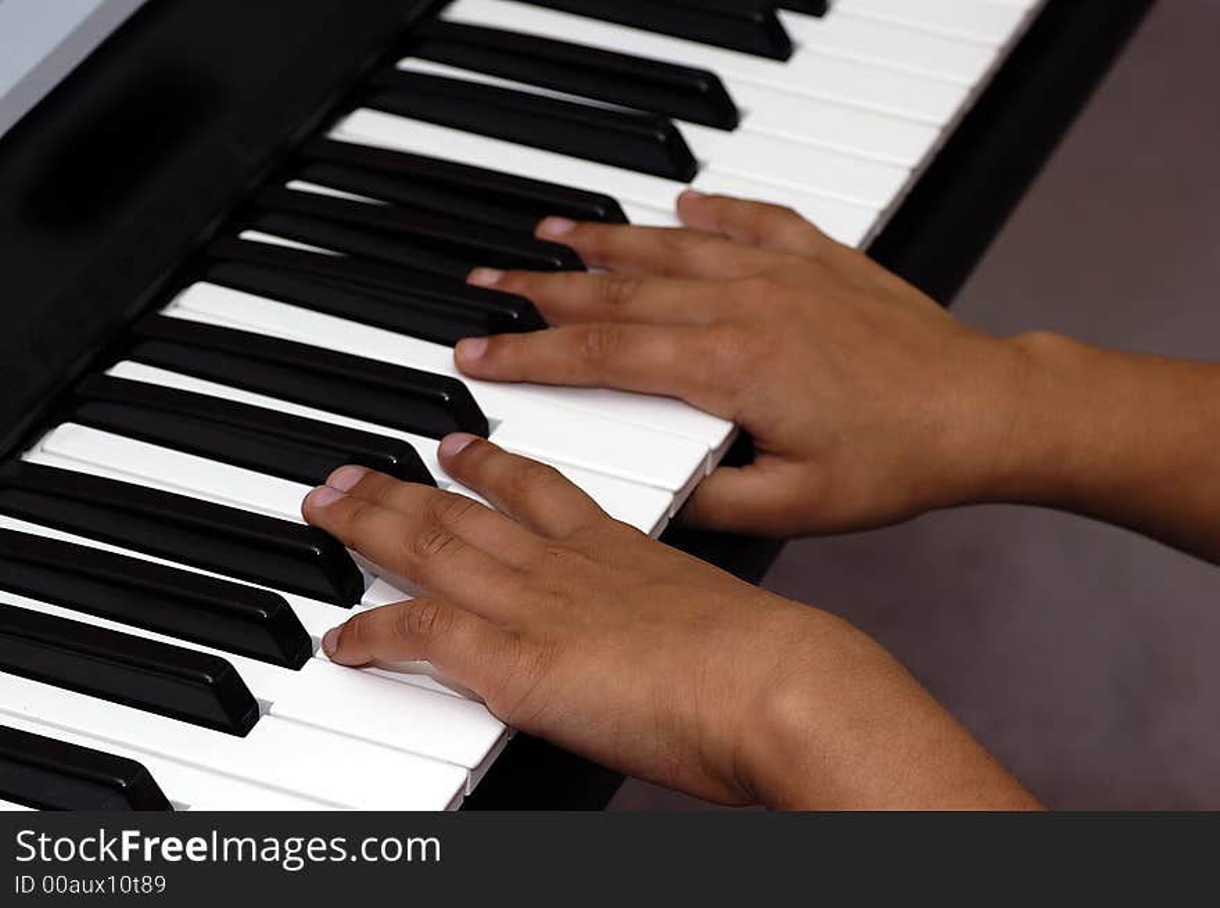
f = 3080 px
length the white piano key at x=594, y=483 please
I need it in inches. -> 5.3
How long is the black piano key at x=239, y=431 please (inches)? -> 3.4
